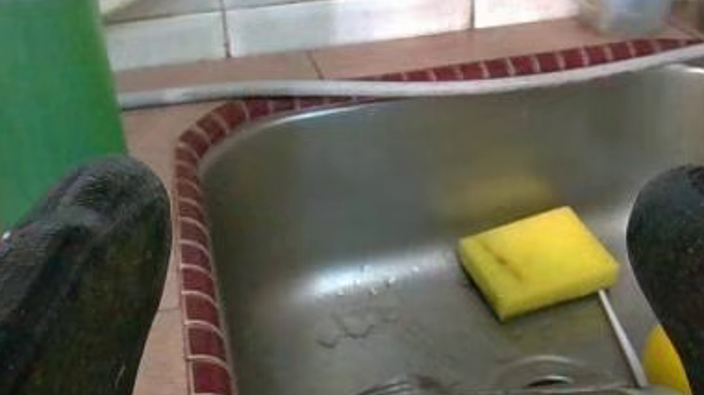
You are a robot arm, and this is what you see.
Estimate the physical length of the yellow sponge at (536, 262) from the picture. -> It measures roughly 9.6 cm.
